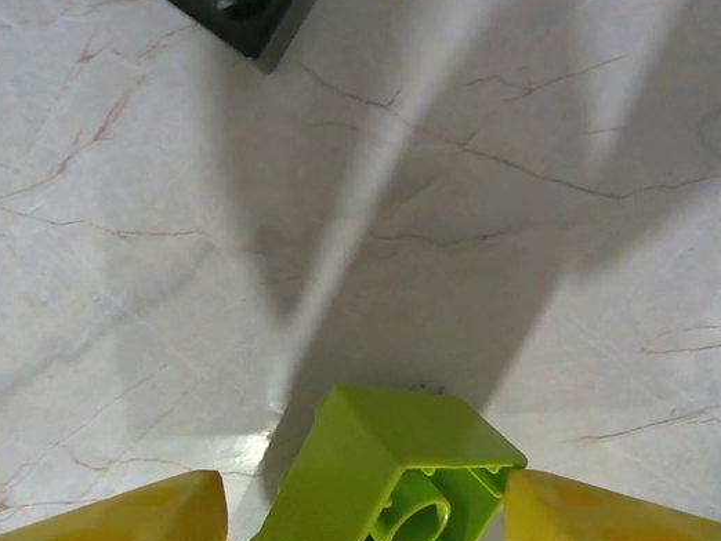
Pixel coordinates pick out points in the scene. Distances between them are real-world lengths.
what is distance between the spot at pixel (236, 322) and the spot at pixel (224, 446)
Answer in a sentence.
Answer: My estimate is 2.7 cm.
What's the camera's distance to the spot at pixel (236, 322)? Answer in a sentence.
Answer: Its depth is about 10.1 cm.
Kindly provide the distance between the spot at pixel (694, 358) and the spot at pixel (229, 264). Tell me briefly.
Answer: Best guess: 9.3 cm.
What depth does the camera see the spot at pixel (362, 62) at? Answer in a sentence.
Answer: The depth is 9.1 cm.
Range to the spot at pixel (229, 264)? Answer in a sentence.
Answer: The camera is 9.8 cm from the spot at pixel (229, 264).
